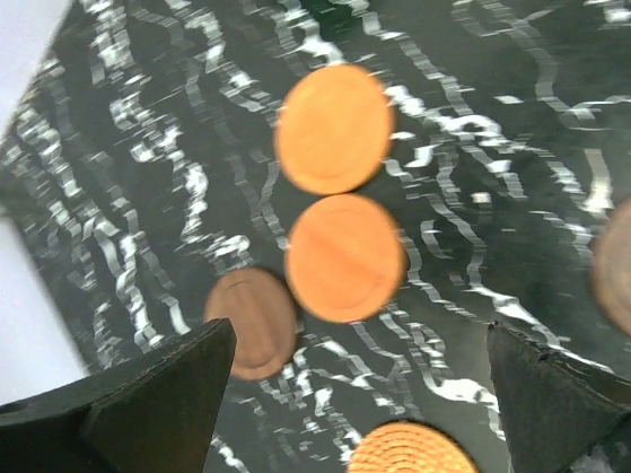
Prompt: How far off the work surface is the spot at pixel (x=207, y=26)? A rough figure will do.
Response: Measured up from the work surface, the spot at pixel (x=207, y=26) is at 0 cm.

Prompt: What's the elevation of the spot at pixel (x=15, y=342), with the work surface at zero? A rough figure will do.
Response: Measured up from the work surface, the spot at pixel (x=15, y=342) is at 3 cm.

